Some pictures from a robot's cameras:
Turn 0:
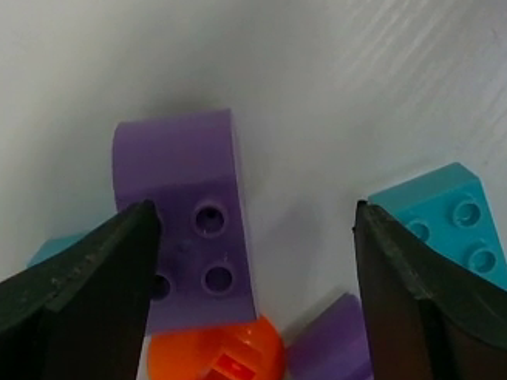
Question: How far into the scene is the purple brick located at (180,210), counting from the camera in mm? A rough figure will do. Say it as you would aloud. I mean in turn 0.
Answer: one hundred fifty-seven millimetres

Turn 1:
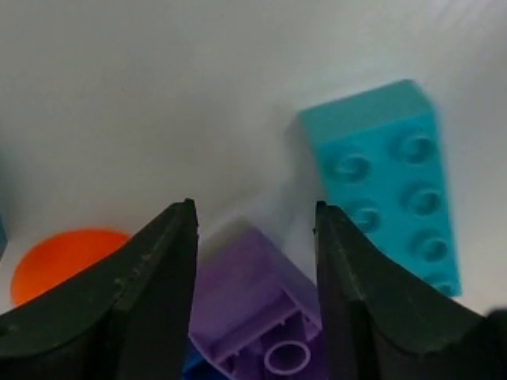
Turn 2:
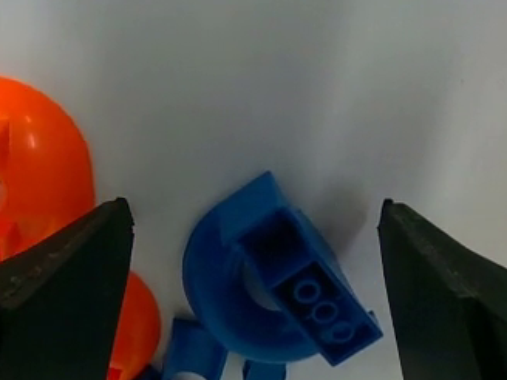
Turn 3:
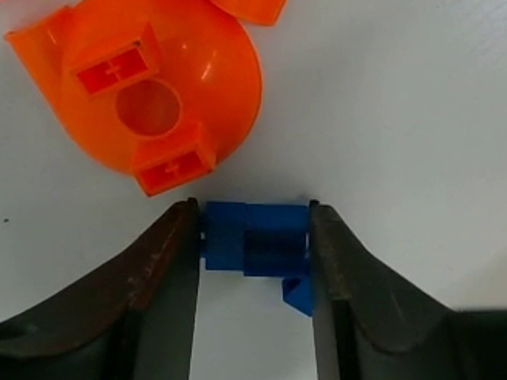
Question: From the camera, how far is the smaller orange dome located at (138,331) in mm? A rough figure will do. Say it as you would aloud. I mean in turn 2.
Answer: one hundred sixty-seven millimetres

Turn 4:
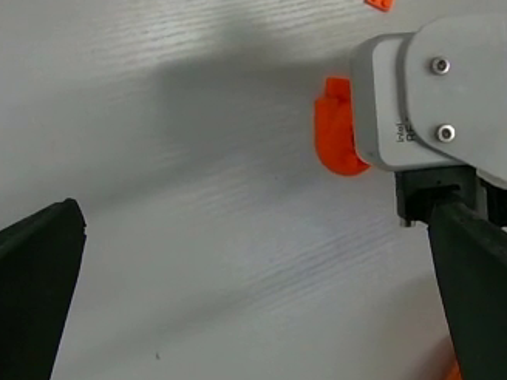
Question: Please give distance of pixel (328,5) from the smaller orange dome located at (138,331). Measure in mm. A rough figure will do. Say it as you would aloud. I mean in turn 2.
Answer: ninety-nine millimetres

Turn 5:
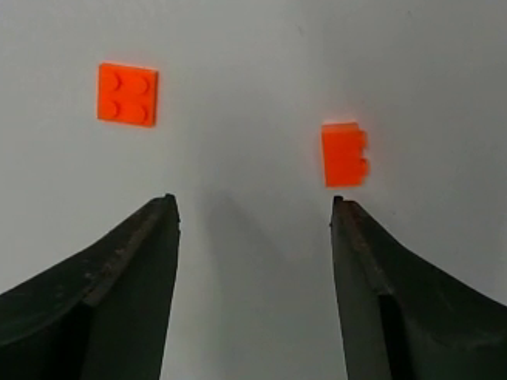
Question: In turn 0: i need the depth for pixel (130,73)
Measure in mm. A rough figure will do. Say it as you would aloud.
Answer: one hundred eighty-one millimetres

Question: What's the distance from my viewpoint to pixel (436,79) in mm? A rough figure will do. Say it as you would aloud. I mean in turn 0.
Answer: one hundred eighty-three millimetres

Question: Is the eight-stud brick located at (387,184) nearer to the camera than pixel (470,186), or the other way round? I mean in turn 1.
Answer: the eight-stud brick located at (387,184)

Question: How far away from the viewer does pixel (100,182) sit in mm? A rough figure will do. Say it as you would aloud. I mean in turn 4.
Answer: three hundred fifteen millimetres

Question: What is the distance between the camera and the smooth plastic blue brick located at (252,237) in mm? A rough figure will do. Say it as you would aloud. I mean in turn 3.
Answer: one hundred forty-seven millimetres

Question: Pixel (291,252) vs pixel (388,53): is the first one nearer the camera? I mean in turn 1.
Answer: no

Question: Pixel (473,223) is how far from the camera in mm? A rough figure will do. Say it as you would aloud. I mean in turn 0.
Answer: one hundred seventy-five millimetres

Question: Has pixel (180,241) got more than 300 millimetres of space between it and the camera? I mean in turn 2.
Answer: no

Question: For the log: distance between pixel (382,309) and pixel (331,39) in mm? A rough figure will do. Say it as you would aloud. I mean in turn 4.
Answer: one hundred seventy-four millimetres

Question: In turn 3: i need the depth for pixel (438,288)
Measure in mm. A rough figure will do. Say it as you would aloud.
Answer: one hundred sixty-seven millimetres

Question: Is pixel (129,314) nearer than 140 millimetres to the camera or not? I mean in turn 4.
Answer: no

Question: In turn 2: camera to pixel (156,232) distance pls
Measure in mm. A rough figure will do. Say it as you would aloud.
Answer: one hundred sixty millimetres

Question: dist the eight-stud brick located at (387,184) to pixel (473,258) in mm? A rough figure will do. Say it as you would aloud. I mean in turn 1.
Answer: sixty-one millimetres

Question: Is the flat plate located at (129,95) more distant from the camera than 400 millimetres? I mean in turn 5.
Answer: no

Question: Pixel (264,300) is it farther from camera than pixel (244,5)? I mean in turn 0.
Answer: yes

